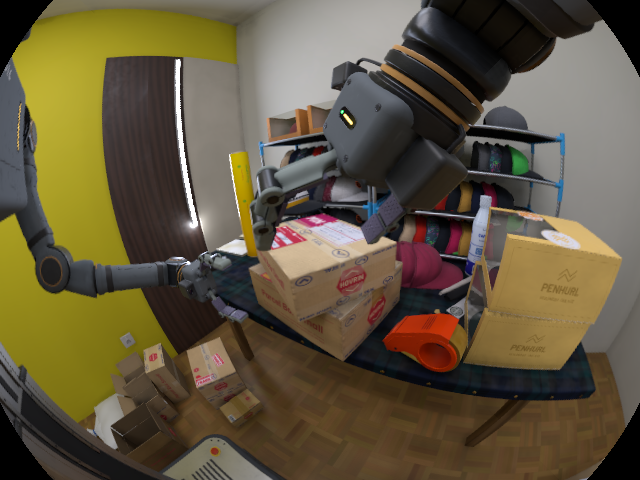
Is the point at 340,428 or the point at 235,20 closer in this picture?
the point at 340,428

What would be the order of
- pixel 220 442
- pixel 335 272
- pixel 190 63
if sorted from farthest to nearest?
pixel 190 63 > pixel 220 442 > pixel 335 272

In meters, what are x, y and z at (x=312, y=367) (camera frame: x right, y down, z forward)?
(-0.045, 0.767, 1.147)

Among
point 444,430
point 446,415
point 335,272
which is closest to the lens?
point 335,272

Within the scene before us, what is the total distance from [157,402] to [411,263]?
134.0cm

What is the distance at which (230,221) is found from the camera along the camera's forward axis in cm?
153.8

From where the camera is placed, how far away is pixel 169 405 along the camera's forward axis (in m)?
0.71

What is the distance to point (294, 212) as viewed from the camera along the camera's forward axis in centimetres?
70.3

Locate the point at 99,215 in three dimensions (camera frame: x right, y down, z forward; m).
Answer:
(-1.204, -0.134, 0.736)

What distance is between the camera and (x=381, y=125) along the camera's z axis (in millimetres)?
84

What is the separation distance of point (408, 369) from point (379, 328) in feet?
0.44

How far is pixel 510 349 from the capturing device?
25.5 centimetres

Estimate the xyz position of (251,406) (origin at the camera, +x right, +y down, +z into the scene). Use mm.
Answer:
(-344, 837, 825)

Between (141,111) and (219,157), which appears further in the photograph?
(219,157)

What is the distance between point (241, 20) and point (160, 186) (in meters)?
1.53

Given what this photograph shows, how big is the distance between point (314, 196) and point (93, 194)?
1.23 metres

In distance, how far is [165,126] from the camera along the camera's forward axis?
97.1cm

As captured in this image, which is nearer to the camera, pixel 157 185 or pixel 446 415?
pixel 446 415

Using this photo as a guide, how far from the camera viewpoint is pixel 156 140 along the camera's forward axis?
3.109 ft

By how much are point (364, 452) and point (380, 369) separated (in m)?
0.73

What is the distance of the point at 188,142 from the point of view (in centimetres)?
113.3

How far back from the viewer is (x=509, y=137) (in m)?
0.55

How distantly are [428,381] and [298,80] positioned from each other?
5.025 ft
